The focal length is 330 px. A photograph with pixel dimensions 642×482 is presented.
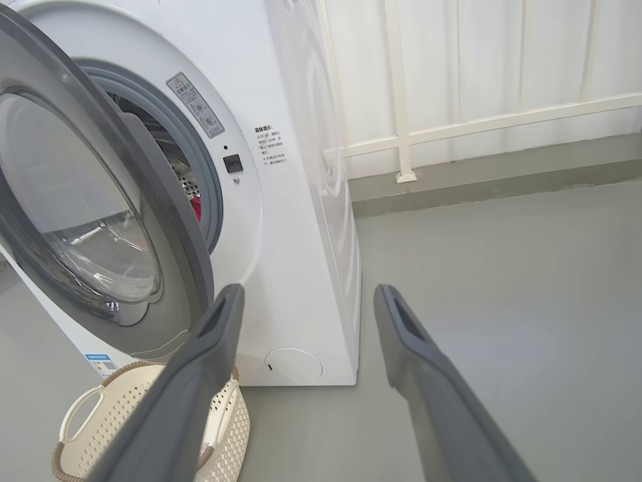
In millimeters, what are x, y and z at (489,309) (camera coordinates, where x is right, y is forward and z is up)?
(351, 689, -142)

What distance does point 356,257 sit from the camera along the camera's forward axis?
0.762 metres

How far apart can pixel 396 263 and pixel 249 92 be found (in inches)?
26.16

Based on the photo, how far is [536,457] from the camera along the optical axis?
17.15 inches

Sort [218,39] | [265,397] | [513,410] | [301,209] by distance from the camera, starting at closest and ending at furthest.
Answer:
[218,39] < [301,209] < [513,410] < [265,397]

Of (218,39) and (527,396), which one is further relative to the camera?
(527,396)

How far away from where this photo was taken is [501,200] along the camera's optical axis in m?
1.071

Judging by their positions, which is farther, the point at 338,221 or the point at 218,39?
the point at 338,221

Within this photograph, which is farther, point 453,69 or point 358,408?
point 453,69

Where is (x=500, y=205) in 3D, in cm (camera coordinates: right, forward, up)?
(56.8, 105.0, 11.1)

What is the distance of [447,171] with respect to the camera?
1.131 m

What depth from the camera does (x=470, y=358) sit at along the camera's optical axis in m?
0.595

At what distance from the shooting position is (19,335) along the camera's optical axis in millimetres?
973

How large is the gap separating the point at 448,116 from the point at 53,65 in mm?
1055

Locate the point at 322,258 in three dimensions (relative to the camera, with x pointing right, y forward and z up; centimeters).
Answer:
(0.4, 44.1, -2.3)

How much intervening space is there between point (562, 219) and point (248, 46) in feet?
3.139

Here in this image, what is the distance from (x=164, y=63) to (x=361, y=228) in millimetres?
813

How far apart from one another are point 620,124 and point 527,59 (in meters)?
0.426

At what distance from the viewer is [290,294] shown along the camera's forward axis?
478 millimetres

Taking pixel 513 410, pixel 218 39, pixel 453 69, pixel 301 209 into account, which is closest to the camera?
pixel 218 39

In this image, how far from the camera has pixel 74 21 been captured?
332mm

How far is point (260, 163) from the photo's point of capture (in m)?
0.381

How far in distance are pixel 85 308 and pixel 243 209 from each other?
1.033ft
